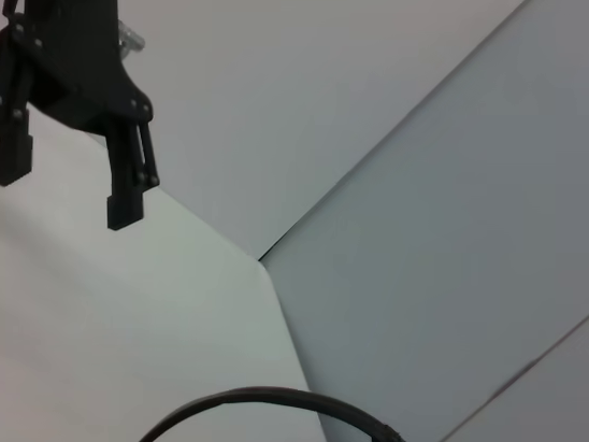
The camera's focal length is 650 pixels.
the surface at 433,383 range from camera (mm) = 592
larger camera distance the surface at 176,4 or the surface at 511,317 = surface at 176,4
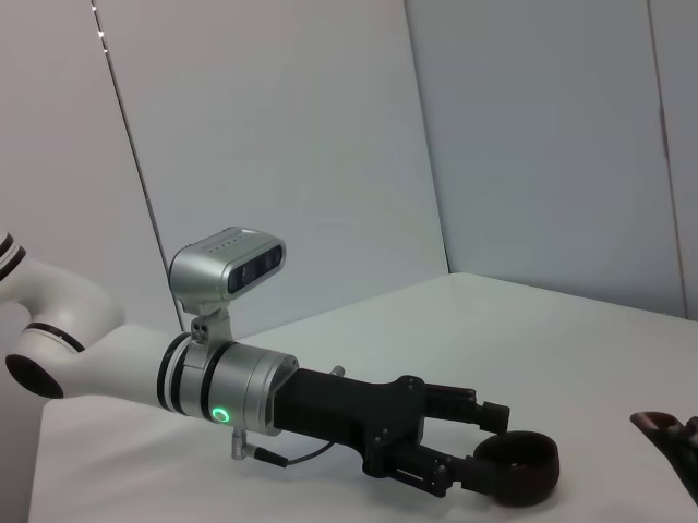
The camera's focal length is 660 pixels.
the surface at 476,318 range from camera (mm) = 760
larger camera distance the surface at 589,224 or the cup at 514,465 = surface at 589,224
